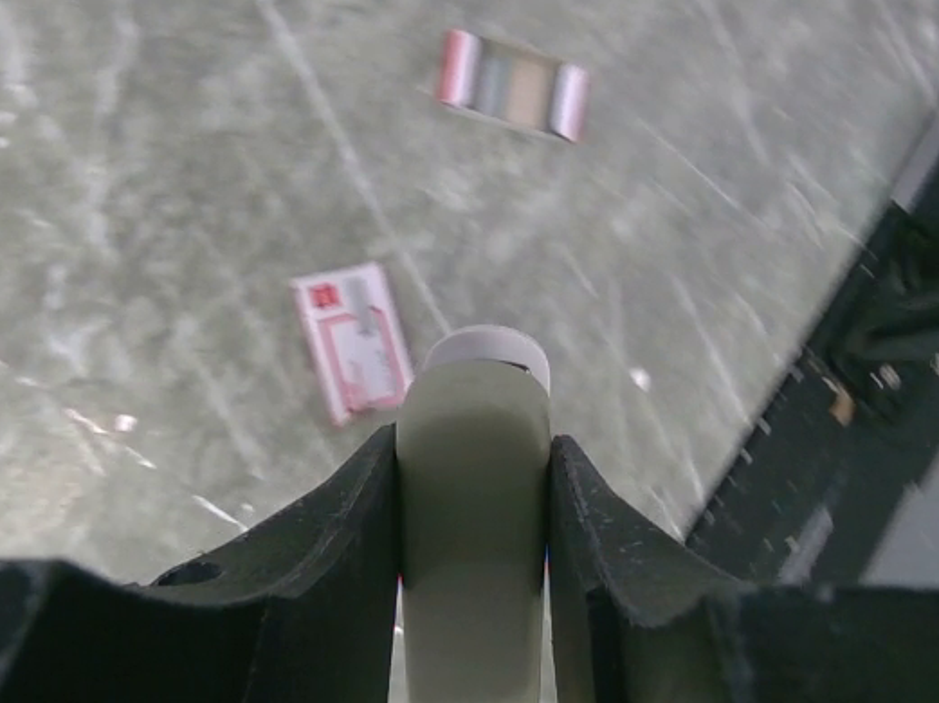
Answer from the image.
* **required jaw opening for the pink-and-white box located at (345, 305):** 0.04 m
* **longest extent of the pink-and-white box located at (345, 305):** 0.06 m
